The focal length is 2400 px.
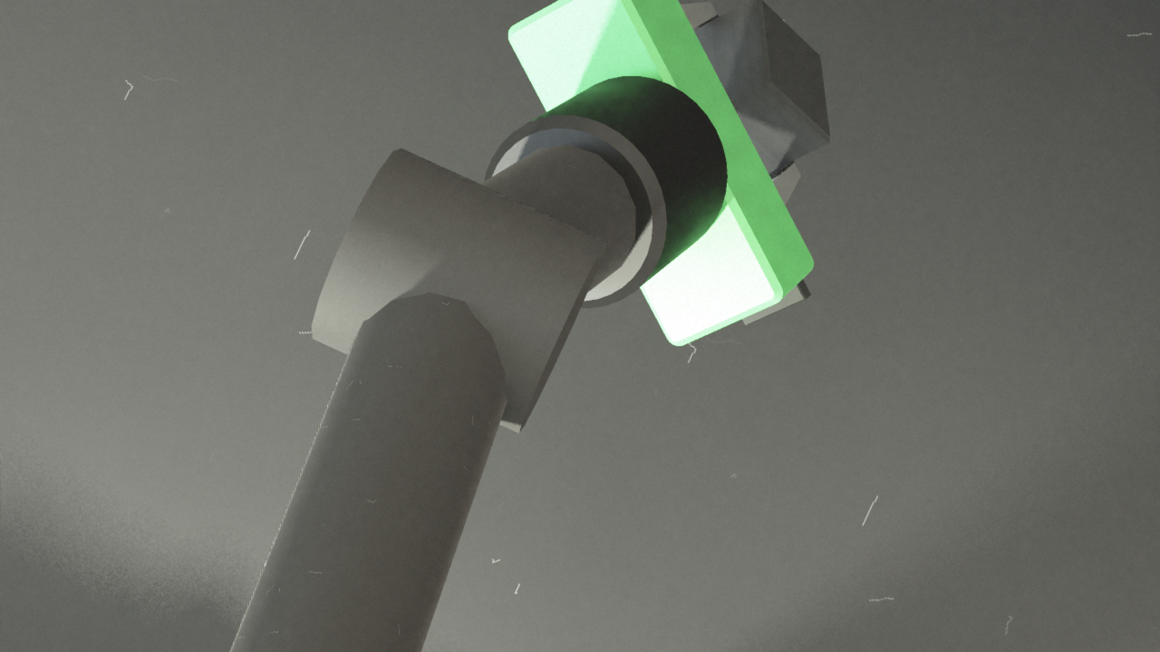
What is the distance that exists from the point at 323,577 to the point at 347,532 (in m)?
0.012

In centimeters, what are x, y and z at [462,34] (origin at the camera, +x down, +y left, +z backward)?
(-12.7, 5.1, -104.3)

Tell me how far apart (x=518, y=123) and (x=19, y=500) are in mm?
269

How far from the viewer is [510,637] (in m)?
1.022

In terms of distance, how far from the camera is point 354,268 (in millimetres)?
569

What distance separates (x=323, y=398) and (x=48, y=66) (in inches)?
7.42

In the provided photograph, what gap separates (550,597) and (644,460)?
2.79 inches

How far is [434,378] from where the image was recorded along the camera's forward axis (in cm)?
55.4

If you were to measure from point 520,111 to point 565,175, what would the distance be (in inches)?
16.47

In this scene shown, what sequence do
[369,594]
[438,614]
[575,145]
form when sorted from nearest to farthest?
[369,594] → [575,145] → [438,614]

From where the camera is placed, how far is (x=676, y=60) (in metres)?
0.701

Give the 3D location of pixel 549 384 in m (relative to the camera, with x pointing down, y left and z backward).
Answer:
(0.025, 0.013, -1.031)

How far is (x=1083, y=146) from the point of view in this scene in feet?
3.406

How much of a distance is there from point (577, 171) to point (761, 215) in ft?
0.311

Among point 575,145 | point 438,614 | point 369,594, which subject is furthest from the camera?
point 438,614

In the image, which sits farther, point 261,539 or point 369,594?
point 261,539

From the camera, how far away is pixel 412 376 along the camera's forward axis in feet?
1.816

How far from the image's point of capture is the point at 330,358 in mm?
1032

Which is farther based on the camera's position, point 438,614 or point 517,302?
point 438,614

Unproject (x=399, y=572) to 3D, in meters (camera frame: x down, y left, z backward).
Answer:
(0.054, 0.040, -0.528)

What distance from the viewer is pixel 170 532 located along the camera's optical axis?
3.366 ft

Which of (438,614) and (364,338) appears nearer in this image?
(364,338)

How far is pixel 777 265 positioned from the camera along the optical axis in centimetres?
70.4
